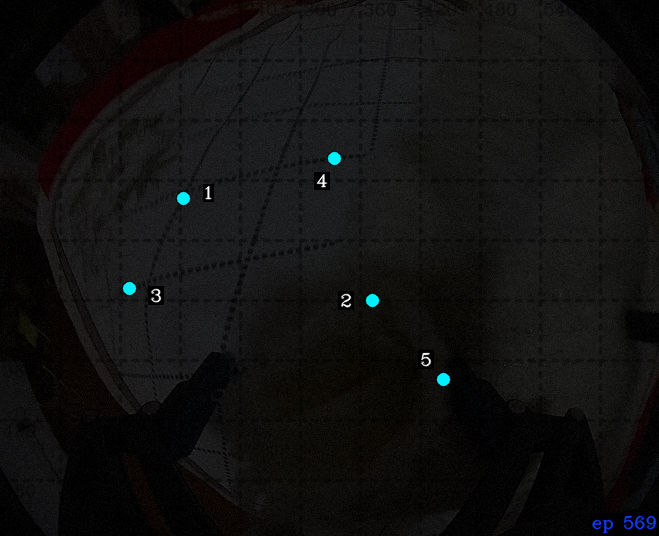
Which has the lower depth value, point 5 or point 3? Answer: point 5
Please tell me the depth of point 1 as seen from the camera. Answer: approx. 129 mm
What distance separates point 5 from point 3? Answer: approx. 174 mm
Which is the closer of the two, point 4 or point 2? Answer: point 2
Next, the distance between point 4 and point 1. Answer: approx. 93 mm
